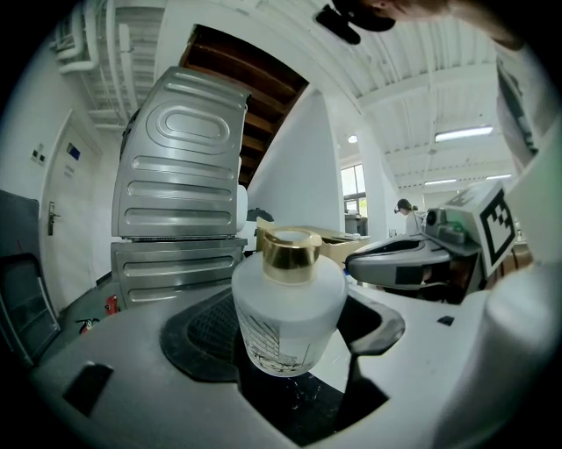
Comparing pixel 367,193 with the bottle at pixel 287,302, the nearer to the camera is the bottle at pixel 287,302.
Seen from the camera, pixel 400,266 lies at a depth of 90 millimeters.
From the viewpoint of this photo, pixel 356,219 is 1442 millimeters away.
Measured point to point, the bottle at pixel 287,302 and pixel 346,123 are 2165 millimeters apart.
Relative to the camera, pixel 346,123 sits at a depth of 1463 millimeters.
